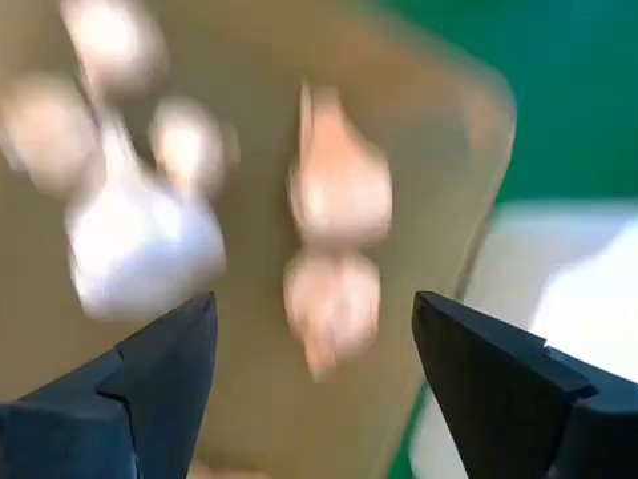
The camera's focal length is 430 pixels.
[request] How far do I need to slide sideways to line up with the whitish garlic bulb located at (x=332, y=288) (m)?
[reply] right 0.014
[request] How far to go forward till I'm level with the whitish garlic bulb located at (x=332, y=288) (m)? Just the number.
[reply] 0.071
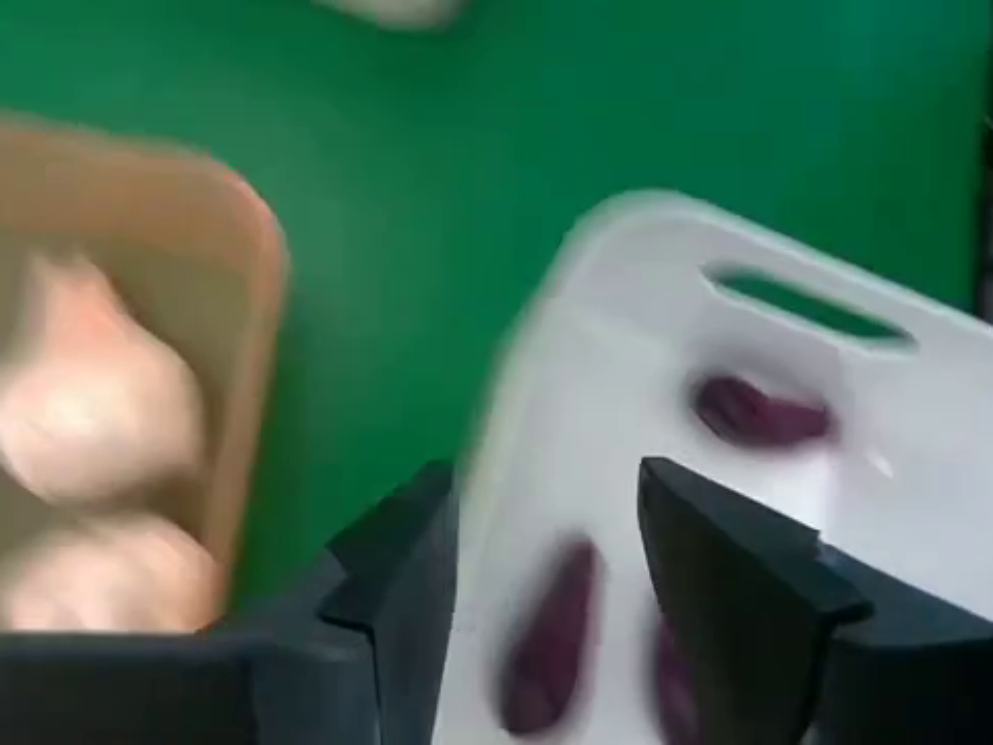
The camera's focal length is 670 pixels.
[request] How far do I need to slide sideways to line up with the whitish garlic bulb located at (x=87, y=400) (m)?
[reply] left 0.101
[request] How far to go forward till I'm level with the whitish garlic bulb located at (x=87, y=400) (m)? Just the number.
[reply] 0.045
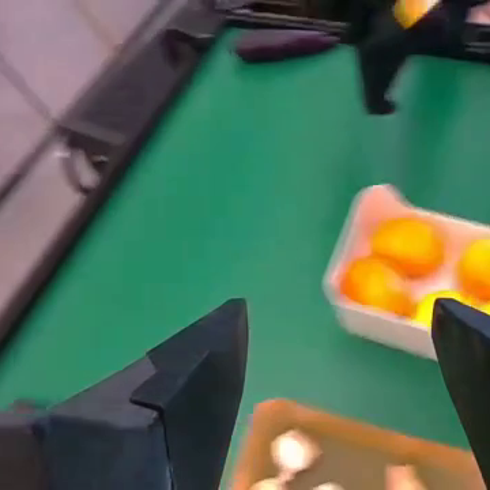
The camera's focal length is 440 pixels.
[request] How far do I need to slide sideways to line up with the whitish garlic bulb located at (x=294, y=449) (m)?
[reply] left 0.016
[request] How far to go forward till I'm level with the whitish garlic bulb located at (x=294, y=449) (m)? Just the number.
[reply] 0.193
